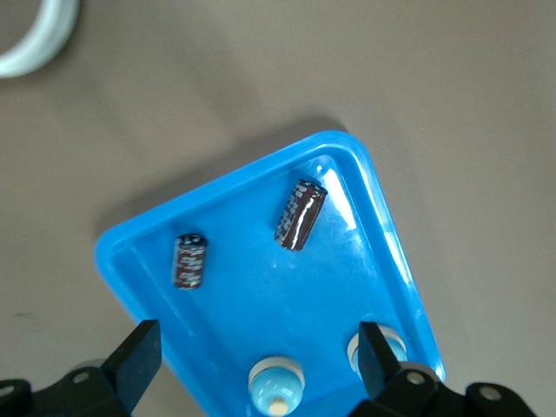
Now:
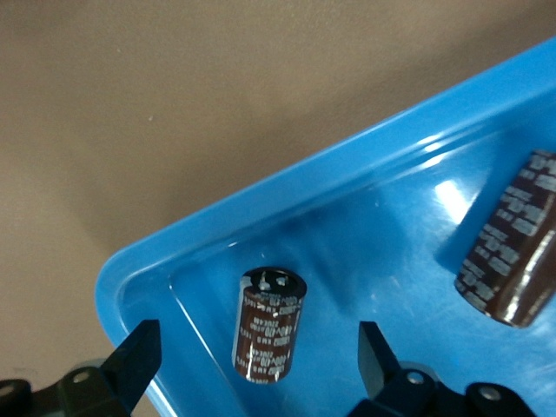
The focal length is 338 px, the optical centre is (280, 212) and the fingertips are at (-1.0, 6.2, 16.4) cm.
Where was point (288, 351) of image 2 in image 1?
[201, 272]
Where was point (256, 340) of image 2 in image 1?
[185, 268]
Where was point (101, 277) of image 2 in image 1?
[98, 244]
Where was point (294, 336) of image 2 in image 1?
[203, 265]
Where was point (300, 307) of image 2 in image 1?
[205, 250]
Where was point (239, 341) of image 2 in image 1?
[176, 270]
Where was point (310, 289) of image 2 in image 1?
[210, 243]
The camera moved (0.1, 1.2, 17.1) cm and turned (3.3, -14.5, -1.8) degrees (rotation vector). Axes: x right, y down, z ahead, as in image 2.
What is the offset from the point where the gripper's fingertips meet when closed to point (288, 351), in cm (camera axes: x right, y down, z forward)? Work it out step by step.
Same point in image 1: (201, 272)
Lens distortion: small
Without the rotation = (201, 272) rotated by (-3.3, 14.5, 1.8) degrees = (285, 289)
Disparity in y = 289 − 351 = -62 px
Pixels from centre = 289 − 212 = 77 px
Depth = (focal length × move down − pixels from centre × move ahead) / disparity = (338 × 1.2 − 77 × 17.1) / (-62) = (405.6 − 1316.7) / (-62) = -911.1 / (-62) = 14.7 cm
Right of the camera = (x − centre x) × depth / focal length = (288 − 280) × 14.7 / 338 = 0.3 cm
Down from the camera = (y − centre y) × depth / focal length = (351 − 212) × 14.7 / 338 = 6.0 cm
Offset = (right, down, depth) − fingertips = (0.3, 6.0, 14.7) − (-1.0, 6.2, 16.4) = (1.3, -0.2, -1.7) cm
Between the fingers? yes
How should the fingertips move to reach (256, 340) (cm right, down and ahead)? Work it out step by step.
Same point in image 1: (185, 268)
Lens distortion: small
Without the rotation = (185, 268) rotated by (-3.3, 14.5, 1.8) degrees = (270, 284)
Disparity in y = 284 − 340 = -56 px
Pixels from centre = 284 − 212 = 72 px
Depth = (focal length × move down − pixels from centre × move ahead) / disparity = (338 × 1.2 − 72 × 17.1) / (-56) = (405.6 − 1231.2) / (-56) = -825.6 / (-56) = 14.7 cm
Right of the camera = (x − centre x) × depth / focal length = (256 − 280) × 14.7 / 338 = -1.0 cm
Down from the camera = (y − centre y) × depth / focal length = (340 − 212) × 14.7 / 338 = 5.6 cm
Offset = (right, down, depth) − fingertips = (-1.0, 5.6, 14.7) − (-1.0, 6.2, 16.4) = (0.0, -0.6, -1.7) cm
Between the fingers? yes
